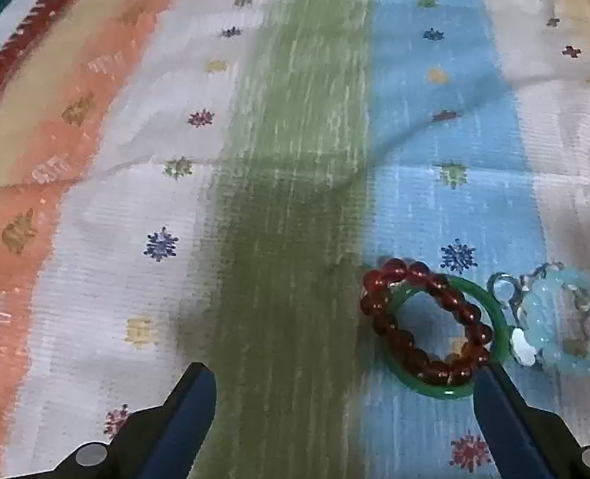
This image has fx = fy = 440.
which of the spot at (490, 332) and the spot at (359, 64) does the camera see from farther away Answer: the spot at (359, 64)
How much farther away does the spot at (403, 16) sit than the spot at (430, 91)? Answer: around 0.055 m
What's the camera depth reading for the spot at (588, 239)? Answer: around 0.243 m
